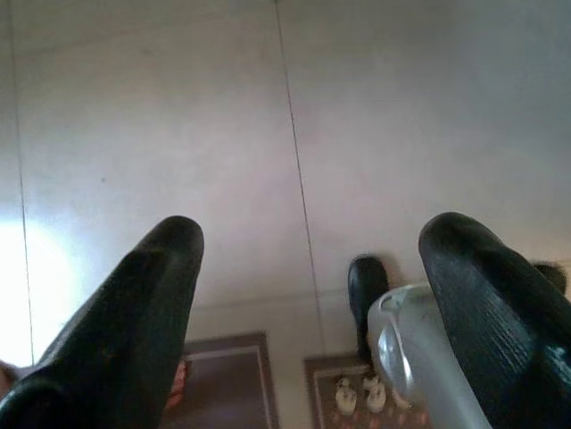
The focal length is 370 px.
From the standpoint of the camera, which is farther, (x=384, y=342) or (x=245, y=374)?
(x=245, y=374)

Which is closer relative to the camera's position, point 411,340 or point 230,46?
point 411,340

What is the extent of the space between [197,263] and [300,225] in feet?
1.835

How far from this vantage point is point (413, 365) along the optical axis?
0.280m

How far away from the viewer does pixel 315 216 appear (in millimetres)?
655

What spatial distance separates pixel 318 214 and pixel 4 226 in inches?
24.12

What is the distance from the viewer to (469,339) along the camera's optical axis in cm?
7.7

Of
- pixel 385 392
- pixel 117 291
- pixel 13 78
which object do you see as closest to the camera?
pixel 117 291

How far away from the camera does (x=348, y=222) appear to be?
0.650 metres

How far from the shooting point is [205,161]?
678 mm

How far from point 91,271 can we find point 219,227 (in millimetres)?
258

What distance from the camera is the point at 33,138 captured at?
716mm

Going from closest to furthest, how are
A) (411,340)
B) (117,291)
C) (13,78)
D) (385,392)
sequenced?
1. (117,291)
2. (411,340)
3. (385,392)
4. (13,78)

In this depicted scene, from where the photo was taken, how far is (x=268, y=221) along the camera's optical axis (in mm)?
661

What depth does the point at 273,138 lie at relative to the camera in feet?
2.202

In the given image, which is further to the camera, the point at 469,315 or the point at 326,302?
the point at 326,302

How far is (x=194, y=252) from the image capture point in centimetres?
9.4

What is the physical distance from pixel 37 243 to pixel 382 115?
697 millimetres

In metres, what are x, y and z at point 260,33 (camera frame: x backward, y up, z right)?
(-0.689, 0.343, -0.055)

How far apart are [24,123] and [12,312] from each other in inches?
14.56

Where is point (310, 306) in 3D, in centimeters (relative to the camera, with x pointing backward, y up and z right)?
(-64.6, -16.4, 3.9)

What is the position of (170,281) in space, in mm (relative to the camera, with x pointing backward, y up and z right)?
(-75, -14, -24)

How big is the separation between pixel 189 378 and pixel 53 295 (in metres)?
0.302
